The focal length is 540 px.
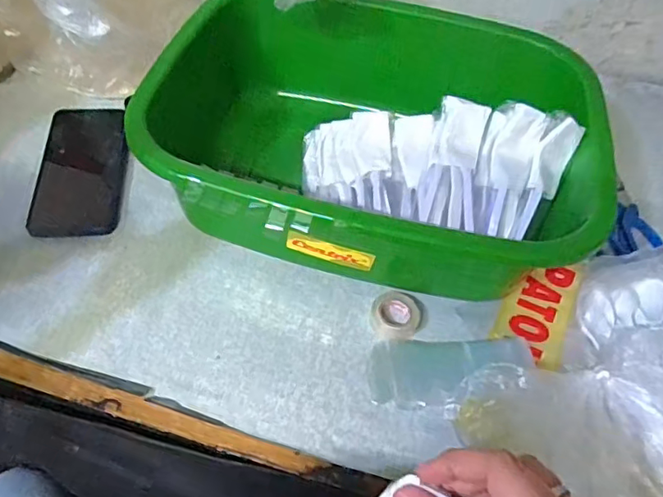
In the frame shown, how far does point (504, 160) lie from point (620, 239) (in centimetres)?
17.4

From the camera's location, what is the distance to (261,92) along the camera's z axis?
59.3 centimetres

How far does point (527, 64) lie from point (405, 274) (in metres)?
0.239

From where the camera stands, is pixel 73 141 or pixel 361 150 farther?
pixel 73 141

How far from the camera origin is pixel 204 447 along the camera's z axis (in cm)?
39.7

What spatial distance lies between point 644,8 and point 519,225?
413 mm

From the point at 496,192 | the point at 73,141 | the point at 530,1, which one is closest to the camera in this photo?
the point at 496,192

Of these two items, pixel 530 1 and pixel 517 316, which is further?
pixel 530 1

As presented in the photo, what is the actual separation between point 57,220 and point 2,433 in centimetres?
20.3

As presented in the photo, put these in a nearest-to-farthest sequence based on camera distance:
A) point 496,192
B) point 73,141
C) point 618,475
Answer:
1. point 618,475
2. point 496,192
3. point 73,141

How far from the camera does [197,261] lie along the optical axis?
49.0 centimetres

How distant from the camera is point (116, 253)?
1.597ft

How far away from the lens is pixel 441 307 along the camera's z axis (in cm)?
48.8

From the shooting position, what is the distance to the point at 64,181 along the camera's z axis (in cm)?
52.5

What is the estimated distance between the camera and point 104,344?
0.429m

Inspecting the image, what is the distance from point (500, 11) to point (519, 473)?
65.4 centimetres

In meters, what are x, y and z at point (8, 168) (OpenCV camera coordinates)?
(-0.329, -0.082, 0.533)

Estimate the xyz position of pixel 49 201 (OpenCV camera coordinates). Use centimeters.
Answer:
(-27.3, -4.6, 50.9)

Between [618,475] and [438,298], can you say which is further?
[438,298]

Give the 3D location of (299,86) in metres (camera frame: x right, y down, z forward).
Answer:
(-0.037, -0.186, 0.625)

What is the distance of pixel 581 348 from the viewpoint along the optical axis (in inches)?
18.15

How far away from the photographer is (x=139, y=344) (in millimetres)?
435

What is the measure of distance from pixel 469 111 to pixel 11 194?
1.441 ft
